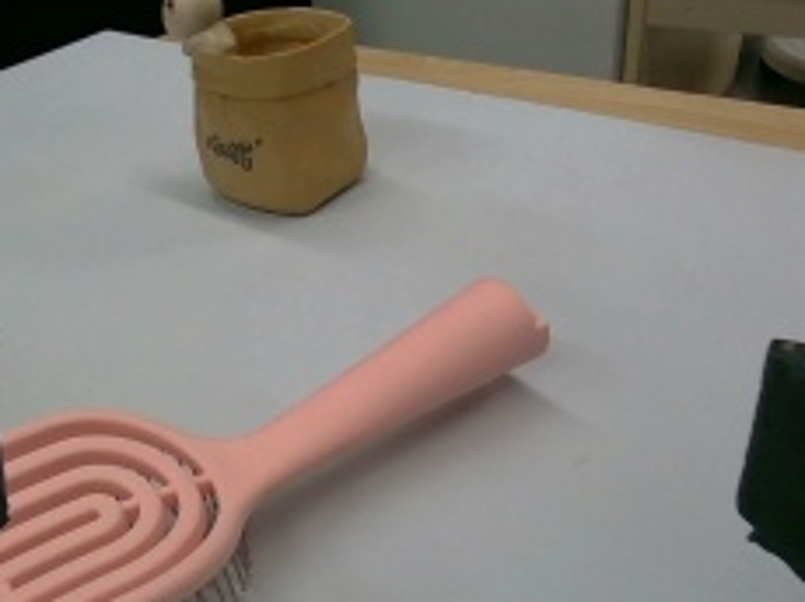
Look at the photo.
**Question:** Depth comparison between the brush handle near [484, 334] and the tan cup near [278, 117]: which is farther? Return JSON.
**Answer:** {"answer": "tan cup"}

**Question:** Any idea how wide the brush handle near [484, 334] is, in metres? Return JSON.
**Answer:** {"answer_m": 0.022}

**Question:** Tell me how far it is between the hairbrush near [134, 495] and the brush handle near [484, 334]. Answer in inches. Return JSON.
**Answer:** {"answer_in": 4.2}

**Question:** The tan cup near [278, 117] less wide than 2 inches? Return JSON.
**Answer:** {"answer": false}

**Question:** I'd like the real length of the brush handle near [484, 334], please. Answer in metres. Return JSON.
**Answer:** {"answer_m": 0.096}

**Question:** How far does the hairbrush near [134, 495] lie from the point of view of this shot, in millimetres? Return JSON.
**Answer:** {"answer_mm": 187}

